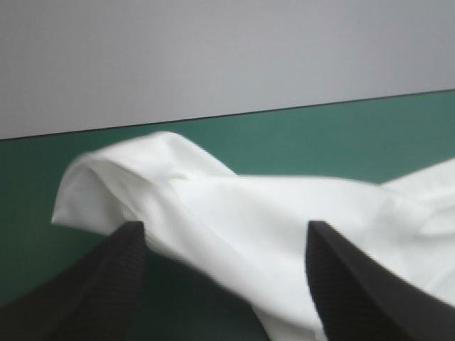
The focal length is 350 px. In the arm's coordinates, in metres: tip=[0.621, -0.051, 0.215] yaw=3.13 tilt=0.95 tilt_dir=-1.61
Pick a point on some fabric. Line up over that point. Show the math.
Fabric: pixel (234, 226)
Where the gripper would land: (223, 315)
Error right in the picture: about 0.010 m
Error up in the picture: about 0.059 m
Picture right, in the arm's axes = (cos(yaw), sin(yaw)) = (cos(3.13), sin(3.13)) = (-1.000, 0.012)
Picture up, in the arm's axes = (-sin(yaw), cos(yaw)) = (-0.012, -1.000)
Move = error right * picture right + error up * picture up = 0.010 * (-1.000, 0.012) + 0.059 * (-0.012, -1.000) = (-0.011, -0.059) m
Goal = tip + move = (0.621, -0.051) + (-0.011, -0.059) = (0.610, -0.110) m
Length of the move = sqrt((-0.011)^2 + (-0.059)^2) = 0.060 m
Already lined up (within 0.02 m)? 0.060 >= 0.02, so no
